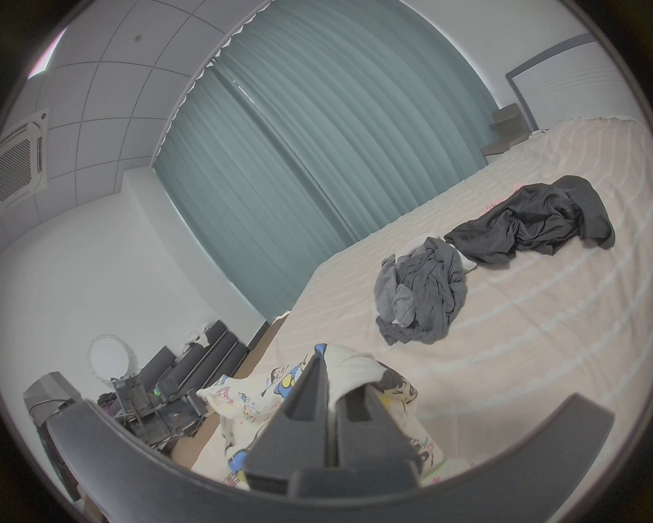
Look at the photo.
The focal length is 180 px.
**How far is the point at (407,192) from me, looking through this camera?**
~124.4 cm

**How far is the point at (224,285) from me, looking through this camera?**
~205.5 cm

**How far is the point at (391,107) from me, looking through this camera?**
~99.2 cm

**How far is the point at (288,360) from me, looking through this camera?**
~55.6 cm

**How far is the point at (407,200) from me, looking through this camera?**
~127.1 cm

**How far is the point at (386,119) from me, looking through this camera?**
~104.5 cm

